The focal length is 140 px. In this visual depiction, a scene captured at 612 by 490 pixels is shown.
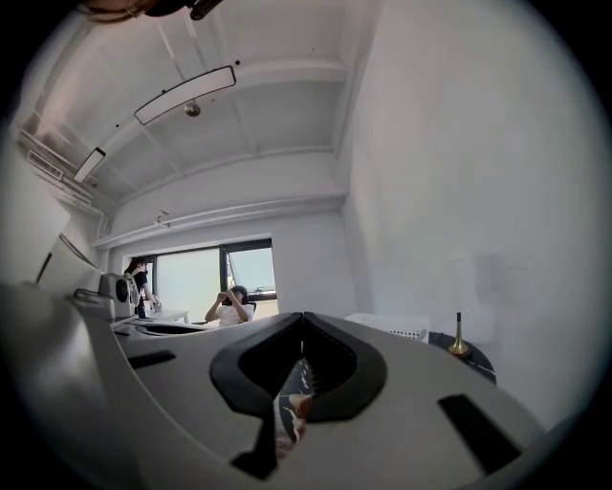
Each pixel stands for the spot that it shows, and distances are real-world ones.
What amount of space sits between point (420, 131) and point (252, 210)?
1761mm

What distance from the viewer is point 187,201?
199.0 centimetres

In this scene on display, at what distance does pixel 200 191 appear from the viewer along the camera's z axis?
2025 mm

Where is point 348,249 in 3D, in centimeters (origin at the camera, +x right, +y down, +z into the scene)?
(56.8, 8.8, 192.3)

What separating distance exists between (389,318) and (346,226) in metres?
1.496

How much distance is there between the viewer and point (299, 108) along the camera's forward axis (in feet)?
5.295

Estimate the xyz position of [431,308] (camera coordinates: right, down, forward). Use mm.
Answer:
(676, 356, 599)

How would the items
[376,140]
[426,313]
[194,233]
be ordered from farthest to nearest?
[194,233] > [376,140] > [426,313]

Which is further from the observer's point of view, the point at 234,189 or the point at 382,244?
the point at 234,189

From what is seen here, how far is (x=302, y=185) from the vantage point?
2.039m

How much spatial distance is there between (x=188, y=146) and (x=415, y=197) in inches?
122.45

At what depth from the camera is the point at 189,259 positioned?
2.199 m

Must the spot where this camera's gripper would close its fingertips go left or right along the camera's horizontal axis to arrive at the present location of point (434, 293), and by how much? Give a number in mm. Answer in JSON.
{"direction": "right", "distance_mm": 674}

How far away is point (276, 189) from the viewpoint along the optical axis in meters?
2.013

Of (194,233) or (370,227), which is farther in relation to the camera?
(194,233)

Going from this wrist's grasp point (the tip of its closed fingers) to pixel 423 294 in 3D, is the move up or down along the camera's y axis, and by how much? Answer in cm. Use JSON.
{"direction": "down", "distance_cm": 24.2}

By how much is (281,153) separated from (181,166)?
1.898 meters

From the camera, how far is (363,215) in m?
1.343

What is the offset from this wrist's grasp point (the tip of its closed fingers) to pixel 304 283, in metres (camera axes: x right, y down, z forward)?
(-0.022, 0.486, 1.756)

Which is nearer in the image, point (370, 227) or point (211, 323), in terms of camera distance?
point (370, 227)

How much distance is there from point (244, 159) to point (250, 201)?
1.178 m

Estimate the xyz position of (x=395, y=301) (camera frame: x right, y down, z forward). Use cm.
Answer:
(67.2, 44.9, 95.5)

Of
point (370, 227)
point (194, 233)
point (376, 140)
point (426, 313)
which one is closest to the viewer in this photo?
point (426, 313)

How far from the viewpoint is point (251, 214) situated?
1870 mm

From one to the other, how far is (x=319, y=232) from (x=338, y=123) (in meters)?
1.606

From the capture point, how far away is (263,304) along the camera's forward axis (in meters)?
1.975

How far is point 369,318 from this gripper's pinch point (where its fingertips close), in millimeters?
617
